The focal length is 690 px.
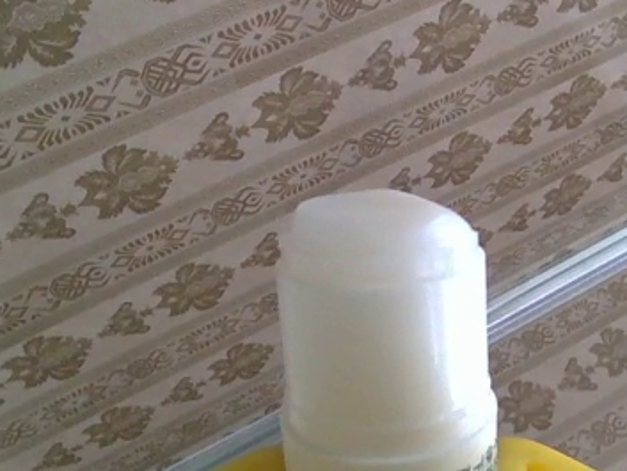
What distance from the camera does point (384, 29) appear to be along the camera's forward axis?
0.514 metres

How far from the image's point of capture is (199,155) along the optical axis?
20.81 inches

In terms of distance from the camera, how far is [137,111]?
48.2 cm

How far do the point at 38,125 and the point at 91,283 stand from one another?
0.157m

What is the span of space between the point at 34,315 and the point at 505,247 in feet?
1.649

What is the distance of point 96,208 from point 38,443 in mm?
290

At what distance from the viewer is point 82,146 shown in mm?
483

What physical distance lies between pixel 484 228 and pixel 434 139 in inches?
6.82

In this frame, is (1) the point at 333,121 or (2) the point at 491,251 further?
(2) the point at 491,251

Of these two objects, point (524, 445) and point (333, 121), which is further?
point (333, 121)

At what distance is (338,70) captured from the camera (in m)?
0.524

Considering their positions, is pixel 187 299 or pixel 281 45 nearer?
pixel 281 45

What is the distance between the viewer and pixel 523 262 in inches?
33.03

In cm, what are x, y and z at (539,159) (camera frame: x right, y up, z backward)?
(23.7, 8.0, -70.7)

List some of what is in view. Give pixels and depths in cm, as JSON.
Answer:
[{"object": "bare-tipped glue stick", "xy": [382, 372], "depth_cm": 7.0}]

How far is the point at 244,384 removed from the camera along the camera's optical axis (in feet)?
2.513

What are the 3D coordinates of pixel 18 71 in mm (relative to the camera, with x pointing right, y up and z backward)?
(-176, 98, -430)

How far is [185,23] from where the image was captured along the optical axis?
45.2 centimetres
